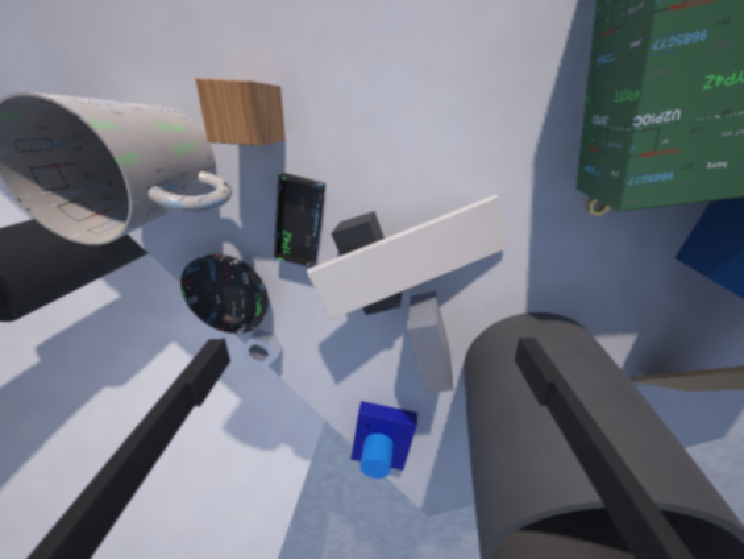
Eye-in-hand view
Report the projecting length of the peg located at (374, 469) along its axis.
3.1 cm

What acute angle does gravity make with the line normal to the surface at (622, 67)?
90°

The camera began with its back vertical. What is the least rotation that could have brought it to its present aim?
62°

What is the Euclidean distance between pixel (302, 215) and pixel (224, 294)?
11.7 cm

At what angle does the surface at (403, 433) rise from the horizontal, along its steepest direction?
0°

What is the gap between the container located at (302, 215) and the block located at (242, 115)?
2.3 cm

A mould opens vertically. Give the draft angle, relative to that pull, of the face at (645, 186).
90°

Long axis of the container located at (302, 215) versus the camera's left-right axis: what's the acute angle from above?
79°

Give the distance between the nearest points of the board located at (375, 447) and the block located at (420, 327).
8.3 cm

